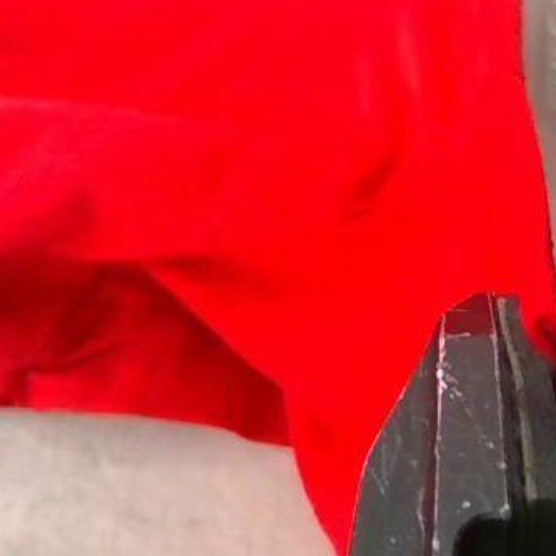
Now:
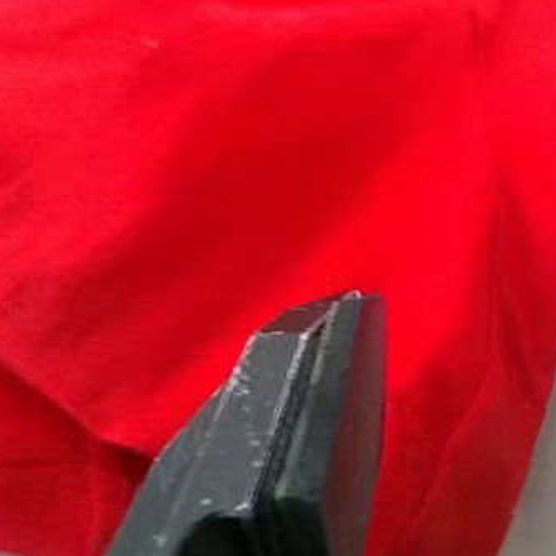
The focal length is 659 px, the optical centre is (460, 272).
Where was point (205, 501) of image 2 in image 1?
on the gripper
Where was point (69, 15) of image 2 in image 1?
out of view
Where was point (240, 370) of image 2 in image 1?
on the gripper
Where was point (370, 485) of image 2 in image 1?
on the gripper
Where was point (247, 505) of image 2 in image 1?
on the gripper
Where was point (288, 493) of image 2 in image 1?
on the gripper
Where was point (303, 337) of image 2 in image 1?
on the gripper
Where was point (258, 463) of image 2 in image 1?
on the gripper
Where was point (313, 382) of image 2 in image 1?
on the gripper
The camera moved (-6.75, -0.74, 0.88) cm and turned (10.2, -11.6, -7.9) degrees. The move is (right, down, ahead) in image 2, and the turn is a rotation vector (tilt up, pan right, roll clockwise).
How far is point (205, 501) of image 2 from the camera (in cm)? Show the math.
Same point in image 1: it moves with the camera, so can't triangulate
Estimated depth ~ 5.5 cm
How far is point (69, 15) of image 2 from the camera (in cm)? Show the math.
Same point in image 1: out of view, so can't triangulate
Estimated depth ~ 13.4 cm
